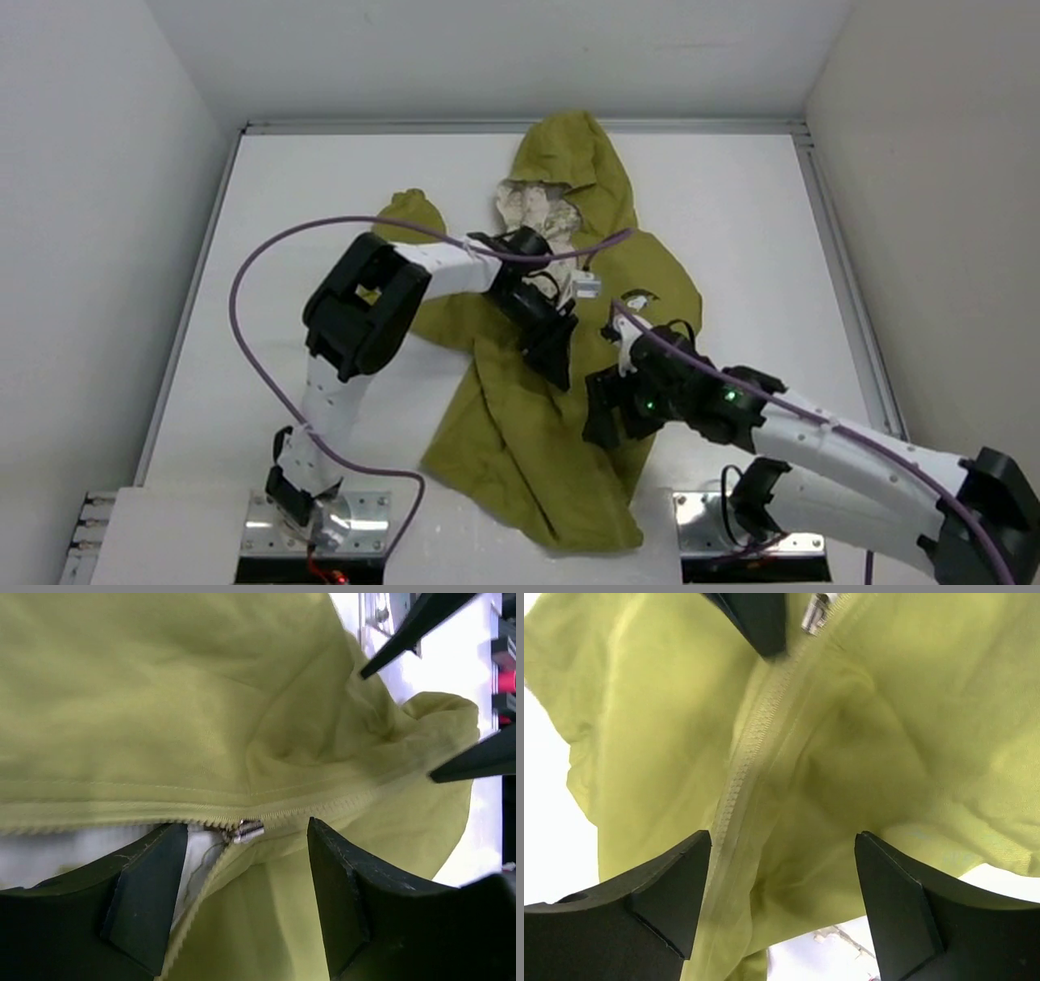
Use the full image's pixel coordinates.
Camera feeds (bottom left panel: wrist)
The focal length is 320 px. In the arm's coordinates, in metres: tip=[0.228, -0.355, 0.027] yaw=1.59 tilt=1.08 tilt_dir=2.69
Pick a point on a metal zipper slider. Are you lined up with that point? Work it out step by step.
Metal zipper slider: pixel (247, 830)
Where the gripper would land if lowered straight down: (246, 826)
Gap right in the image ≈ 0.000 m
Gap up in the image ≈ -0.002 m
Image right, in the arm's axes = (cos(yaw), sin(yaw)) = (cos(1.59), sin(1.59)) = (-0.019, 1.000)
Image up, in the arm's axes = (-sin(yaw), cos(yaw)) = (-1.000, -0.019)
Move = gap right * image right + gap up * image up = 0.000 * (-0.019, 1.000) + (-0.002) * (-1.000, -0.019) = (0.002, 0.000) m
New position = tip + move = (0.228, -0.355) + (0.002, 0.000) = (0.230, -0.355) m
Distance to move = sqrt(0.002^2 + 0.000^2) = 0.002 m
Lined up (within 0.02 m)? 0.002 < 0.02, so yes
